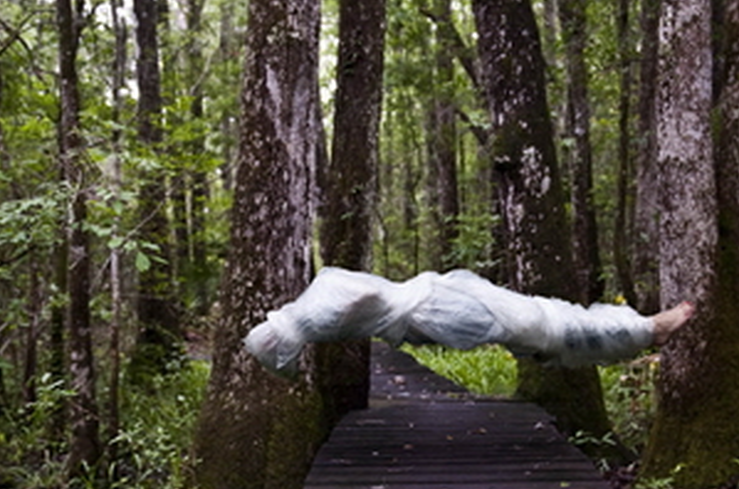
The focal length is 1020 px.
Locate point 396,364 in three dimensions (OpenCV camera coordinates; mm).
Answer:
(389, 1668, 14156)

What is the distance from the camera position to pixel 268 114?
24.5 ft

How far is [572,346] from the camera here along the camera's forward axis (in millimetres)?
6546

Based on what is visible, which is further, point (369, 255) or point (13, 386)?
point (13, 386)

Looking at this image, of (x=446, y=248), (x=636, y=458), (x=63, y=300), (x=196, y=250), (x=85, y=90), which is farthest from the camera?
(x=446, y=248)

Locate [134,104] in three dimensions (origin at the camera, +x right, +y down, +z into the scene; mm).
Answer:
(-3269, -1960, 15210)

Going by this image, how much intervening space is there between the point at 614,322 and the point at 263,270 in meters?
2.53

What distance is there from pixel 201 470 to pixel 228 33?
21.6 m

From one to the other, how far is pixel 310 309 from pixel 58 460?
193 inches

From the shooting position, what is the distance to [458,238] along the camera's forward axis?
21942 millimetres

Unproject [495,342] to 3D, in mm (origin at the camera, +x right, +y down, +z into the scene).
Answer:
(820, 635, 6555)

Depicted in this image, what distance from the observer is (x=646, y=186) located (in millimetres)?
15388

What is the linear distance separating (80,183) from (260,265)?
2.00 meters

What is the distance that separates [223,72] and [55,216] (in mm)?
17225

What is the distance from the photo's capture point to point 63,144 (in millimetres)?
9122

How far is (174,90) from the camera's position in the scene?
64.7ft

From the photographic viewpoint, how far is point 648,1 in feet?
47.2

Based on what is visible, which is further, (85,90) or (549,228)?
(85,90)

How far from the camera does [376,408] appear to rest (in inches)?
359

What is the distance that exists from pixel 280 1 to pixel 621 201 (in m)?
10.1

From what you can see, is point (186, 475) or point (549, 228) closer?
point (186, 475)

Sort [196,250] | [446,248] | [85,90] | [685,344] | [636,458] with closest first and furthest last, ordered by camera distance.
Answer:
[685,344] → [636,458] → [85,90] → [196,250] → [446,248]

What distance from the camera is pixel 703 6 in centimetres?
722
